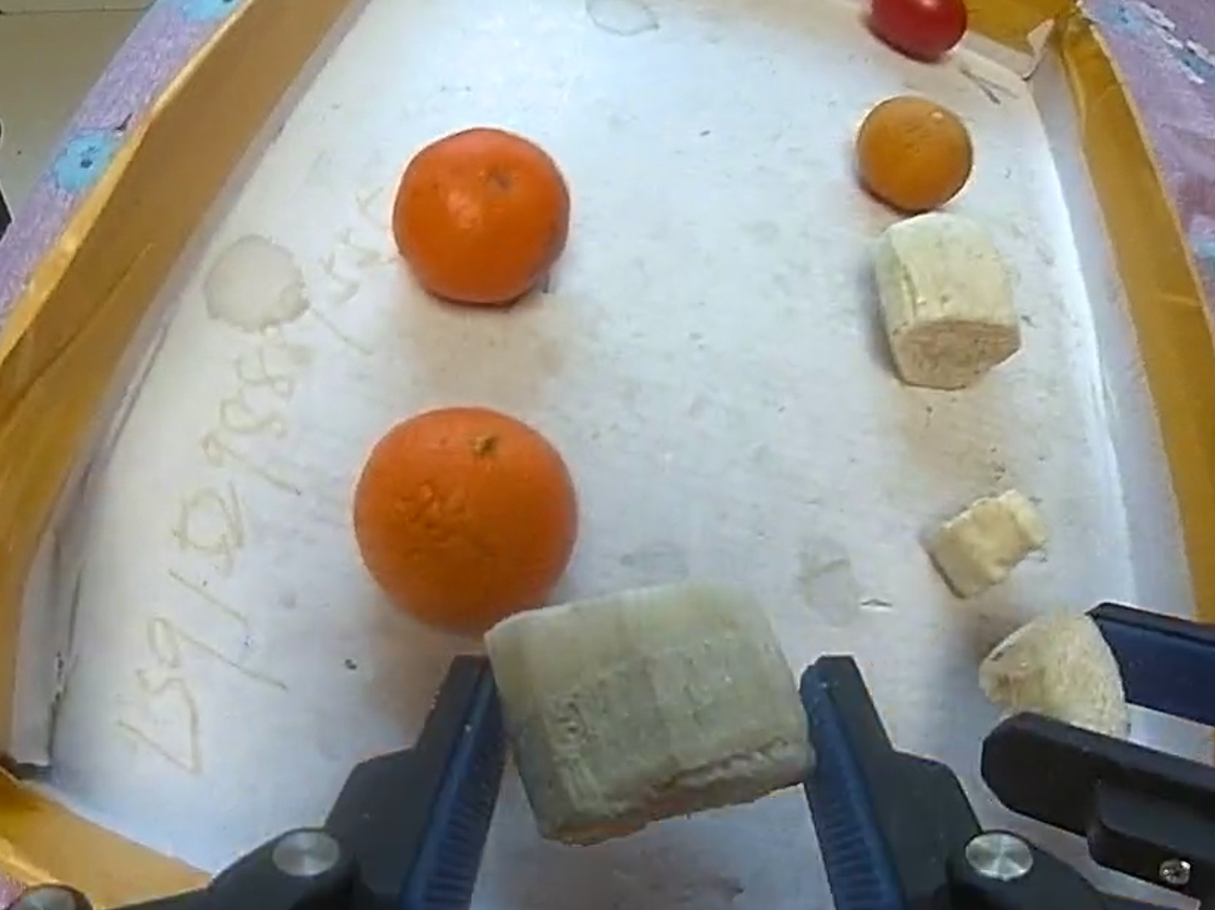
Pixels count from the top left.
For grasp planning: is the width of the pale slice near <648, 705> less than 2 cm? nope
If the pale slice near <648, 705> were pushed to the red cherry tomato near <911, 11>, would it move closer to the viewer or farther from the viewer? farther
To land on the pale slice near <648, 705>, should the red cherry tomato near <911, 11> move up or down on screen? down
